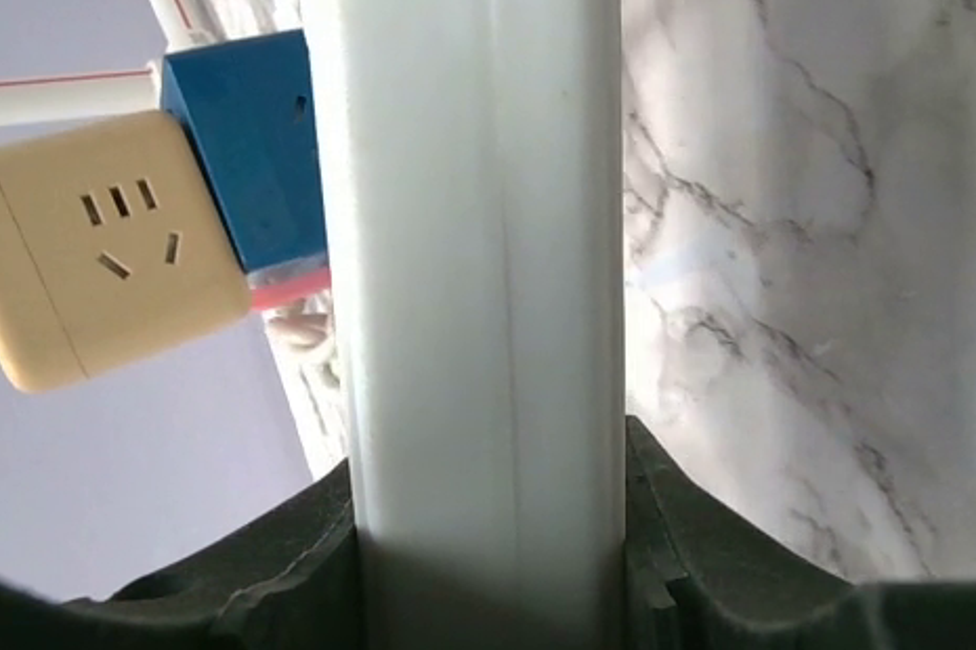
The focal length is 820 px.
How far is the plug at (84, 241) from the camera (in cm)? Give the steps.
Physical size ≈ 5.7 cm
Endpoints: (45, 138), (131, 361)
Size in pixels = √((131 - 45)² + (361 - 138)²) = 239 px
Distance = focal length · physical size / size in pixels = 820 · 5.7 / 239 = 19.6 cm
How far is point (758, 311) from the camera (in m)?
0.192
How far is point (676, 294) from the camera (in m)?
0.215
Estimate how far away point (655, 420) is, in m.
0.238
